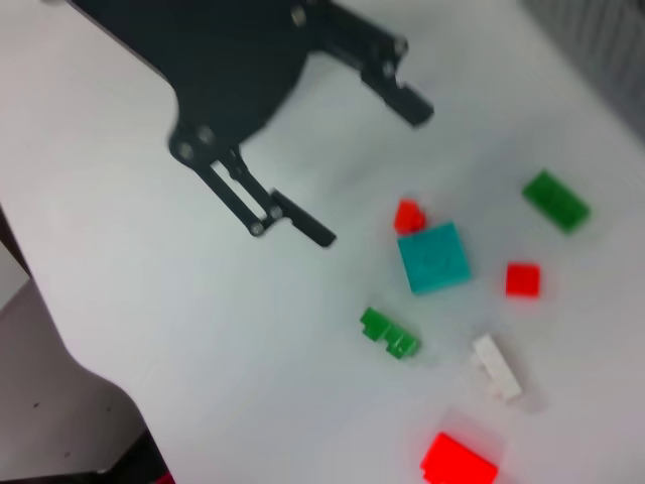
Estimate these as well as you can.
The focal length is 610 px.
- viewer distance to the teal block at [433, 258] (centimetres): 31.9
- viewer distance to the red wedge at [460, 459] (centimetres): 28.9
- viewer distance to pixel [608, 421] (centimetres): 28.6
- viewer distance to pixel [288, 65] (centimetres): 19.0
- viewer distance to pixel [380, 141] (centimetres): 35.3
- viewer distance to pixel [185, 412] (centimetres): 34.1
